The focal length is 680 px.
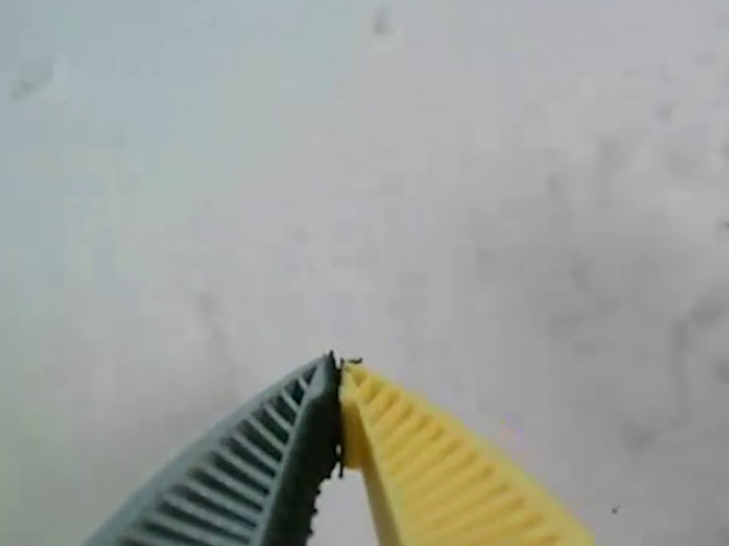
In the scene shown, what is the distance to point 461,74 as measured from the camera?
0.238 meters

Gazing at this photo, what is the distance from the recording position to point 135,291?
21.1 centimetres

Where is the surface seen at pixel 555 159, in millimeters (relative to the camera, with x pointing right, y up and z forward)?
(61, 36, 213)

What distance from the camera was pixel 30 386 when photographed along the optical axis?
0.199 m

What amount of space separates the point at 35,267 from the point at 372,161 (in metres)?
0.114

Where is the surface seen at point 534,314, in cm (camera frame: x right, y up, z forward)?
(4.8, -1.1, 18.8)

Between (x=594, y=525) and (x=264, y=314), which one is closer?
(x=594, y=525)

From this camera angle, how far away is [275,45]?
0.259 metres

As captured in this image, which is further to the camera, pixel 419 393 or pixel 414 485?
pixel 419 393

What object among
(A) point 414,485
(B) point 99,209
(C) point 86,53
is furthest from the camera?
(C) point 86,53

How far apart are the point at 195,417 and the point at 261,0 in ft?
0.571

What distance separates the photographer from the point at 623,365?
0.582 feet

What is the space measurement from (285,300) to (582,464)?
0.093 meters

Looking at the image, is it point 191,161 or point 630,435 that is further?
point 191,161

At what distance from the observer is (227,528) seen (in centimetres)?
8.8

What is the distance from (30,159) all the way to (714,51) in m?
0.243

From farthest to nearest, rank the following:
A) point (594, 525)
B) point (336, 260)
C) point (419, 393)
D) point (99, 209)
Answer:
point (99, 209)
point (336, 260)
point (419, 393)
point (594, 525)

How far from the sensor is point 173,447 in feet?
0.604

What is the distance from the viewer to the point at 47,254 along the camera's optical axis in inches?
8.79

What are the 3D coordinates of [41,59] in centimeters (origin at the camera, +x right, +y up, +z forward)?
(-13.0, 8.6, 27.4)

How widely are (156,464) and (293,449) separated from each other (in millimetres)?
94

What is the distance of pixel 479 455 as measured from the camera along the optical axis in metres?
0.101

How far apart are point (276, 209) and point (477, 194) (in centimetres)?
6.5
